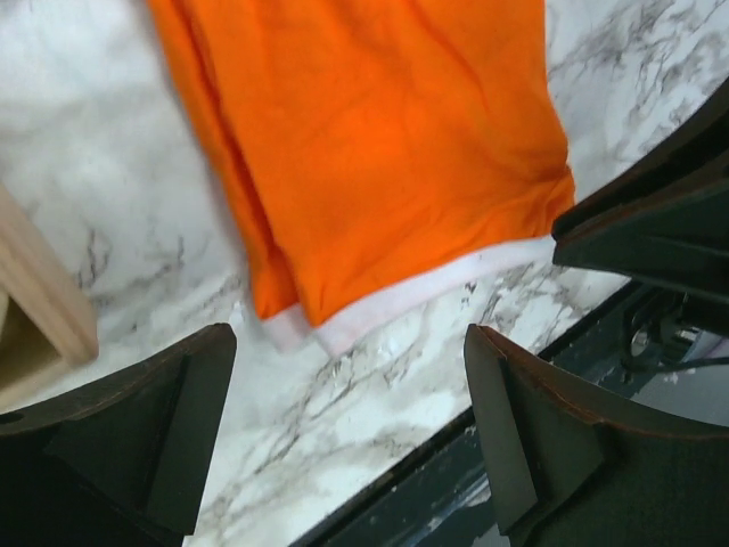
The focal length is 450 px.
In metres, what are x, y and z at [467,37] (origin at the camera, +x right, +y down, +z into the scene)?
(0.048, -0.118, 0.216)

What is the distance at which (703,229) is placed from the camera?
18.4 centimetres

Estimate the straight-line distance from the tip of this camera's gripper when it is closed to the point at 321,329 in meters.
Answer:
0.071

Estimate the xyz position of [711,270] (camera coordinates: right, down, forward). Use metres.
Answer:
(0.153, -0.004, 0.197)

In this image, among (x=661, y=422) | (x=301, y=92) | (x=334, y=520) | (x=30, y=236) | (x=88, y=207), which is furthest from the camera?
(x=334, y=520)

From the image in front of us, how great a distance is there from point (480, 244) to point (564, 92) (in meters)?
0.116

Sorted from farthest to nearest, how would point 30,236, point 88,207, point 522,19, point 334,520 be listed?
point 334,520
point 522,19
point 88,207
point 30,236

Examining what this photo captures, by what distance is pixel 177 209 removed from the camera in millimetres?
183

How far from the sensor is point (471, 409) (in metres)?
0.335

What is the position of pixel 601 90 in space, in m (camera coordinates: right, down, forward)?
(0.157, -0.127, 0.297)

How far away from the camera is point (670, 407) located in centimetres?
51.8

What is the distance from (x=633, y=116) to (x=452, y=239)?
0.192 m

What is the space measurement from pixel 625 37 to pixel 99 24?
0.309m

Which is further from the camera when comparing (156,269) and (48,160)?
(156,269)

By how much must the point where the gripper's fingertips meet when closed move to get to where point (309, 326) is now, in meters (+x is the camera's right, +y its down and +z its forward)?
(-0.023, 0.005, 0.075)

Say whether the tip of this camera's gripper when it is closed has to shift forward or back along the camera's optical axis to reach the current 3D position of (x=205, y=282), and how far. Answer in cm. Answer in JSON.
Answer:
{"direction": "forward", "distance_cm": 4.9}

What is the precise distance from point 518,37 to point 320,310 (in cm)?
17.3

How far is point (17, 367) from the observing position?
130 millimetres

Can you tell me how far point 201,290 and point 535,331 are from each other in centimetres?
25.0

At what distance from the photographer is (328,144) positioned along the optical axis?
0.660 ft

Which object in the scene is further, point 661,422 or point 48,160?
point 48,160

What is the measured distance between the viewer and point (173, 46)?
0.160 meters

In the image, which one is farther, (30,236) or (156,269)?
(156,269)

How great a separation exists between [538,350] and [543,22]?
0.229 meters

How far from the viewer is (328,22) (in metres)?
0.185

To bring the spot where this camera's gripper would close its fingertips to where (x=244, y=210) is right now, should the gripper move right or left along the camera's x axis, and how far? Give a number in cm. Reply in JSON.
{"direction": "left", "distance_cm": 4.6}

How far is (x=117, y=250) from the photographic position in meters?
0.176
